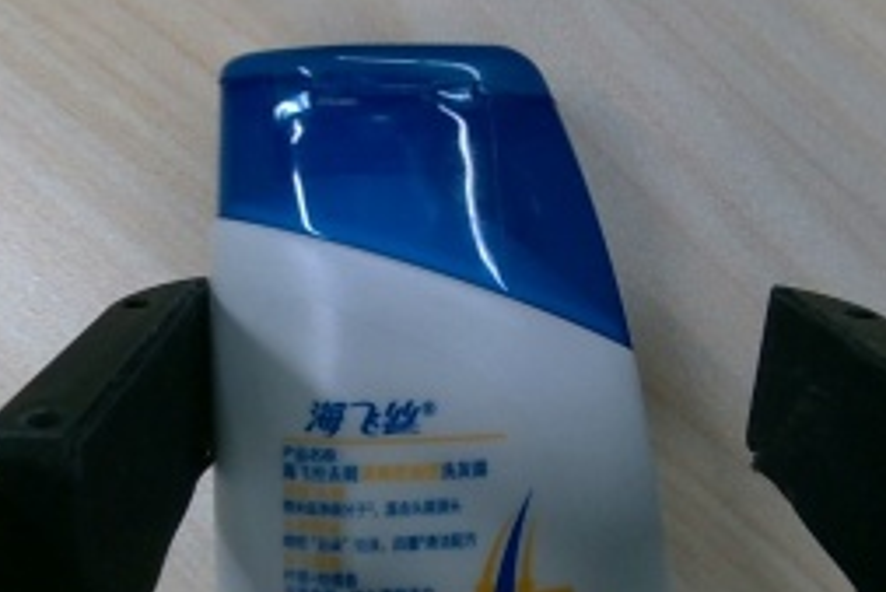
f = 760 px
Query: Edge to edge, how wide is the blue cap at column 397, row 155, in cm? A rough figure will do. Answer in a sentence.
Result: Edge to edge, the blue cap at column 397, row 155 spans 3 cm.
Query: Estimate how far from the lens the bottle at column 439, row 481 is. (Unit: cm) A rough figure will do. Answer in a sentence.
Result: The range from the camera to the bottle at column 439, row 481 is 9 cm.
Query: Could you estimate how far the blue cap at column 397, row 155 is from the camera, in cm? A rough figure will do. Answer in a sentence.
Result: The blue cap at column 397, row 155 is at a depth of 9 cm.
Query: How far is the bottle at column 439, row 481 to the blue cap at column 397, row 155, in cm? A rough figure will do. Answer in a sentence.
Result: Between the bottle at column 439, row 481 and the blue cap at column 397, row 155, the distance is 4 cm.
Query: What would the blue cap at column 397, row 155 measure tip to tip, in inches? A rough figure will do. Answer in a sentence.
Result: The physical length of the blue cap at column 397, row 155 comes to roughly 2 in.
